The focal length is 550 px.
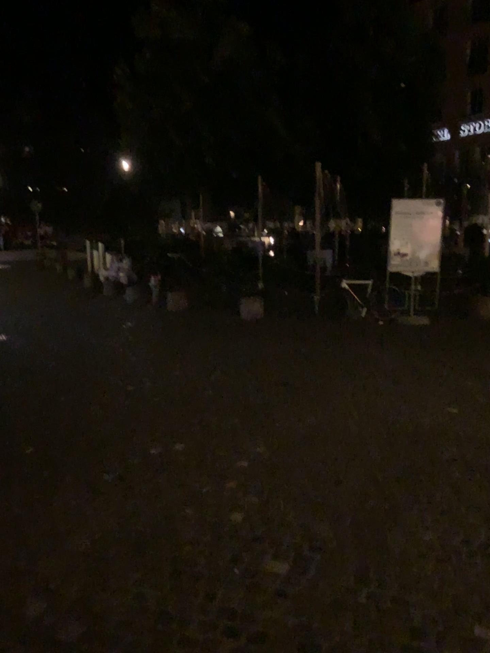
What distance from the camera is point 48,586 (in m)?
2.65

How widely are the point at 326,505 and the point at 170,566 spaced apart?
3.49 ft

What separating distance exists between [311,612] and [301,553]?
1.50ft

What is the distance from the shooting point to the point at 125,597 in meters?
2.54

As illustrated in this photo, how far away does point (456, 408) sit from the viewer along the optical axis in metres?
4.84

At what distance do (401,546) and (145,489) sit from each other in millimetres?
1685

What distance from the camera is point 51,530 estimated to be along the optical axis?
319 cm

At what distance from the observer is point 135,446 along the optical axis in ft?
14.5

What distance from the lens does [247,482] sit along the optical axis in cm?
374

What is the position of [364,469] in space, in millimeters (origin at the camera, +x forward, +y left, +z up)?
(3852, -852, -1057)

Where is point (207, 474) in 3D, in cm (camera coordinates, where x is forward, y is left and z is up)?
(388, 26, -110)

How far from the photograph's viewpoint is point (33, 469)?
4.07 metres

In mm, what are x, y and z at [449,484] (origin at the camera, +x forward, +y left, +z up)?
(3582, -1344, -1084)

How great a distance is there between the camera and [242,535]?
3.06 m

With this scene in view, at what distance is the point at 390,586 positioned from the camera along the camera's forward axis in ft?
8.46

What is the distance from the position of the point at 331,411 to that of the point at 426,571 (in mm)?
2312
